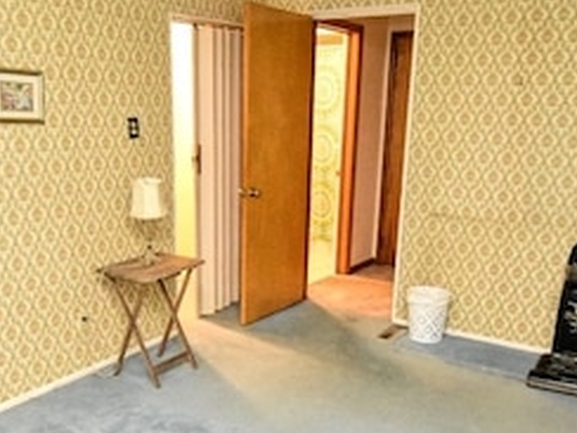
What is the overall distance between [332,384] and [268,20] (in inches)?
94.4

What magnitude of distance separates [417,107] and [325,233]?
245cm

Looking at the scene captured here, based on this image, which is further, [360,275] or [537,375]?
[360,275]

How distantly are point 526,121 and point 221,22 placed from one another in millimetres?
2099

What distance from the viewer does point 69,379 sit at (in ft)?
12.2

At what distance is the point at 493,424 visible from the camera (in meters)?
3.40

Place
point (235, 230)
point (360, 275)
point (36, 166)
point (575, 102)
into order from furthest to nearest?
1. point (360, 275)
2. point (235, 230)
3. point (575, 102)
4. point (36, 166)

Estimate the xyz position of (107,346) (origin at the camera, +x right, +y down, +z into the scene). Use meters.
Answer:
(-1.10, 0.79, 3.97)

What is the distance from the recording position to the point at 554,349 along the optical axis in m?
4.17

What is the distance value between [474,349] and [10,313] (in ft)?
9.57

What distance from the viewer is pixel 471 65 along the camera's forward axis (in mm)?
4561

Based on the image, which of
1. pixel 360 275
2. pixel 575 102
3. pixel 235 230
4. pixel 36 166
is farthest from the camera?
pixel 360 275

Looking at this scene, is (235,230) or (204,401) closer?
(204,401)

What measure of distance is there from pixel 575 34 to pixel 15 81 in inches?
124

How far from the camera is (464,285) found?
185 inches

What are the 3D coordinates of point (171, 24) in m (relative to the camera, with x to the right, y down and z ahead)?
(-0.74, -1.17, 4.38)

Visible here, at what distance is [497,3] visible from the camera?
4427mm

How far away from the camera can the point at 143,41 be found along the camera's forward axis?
162 inches

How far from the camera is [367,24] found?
20.2 ft

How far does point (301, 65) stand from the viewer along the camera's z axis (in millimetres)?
5073

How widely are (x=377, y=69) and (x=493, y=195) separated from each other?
89.1 inches

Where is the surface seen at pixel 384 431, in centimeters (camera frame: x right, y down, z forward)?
(47, 108, 329)

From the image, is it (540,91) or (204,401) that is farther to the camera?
(540,91)
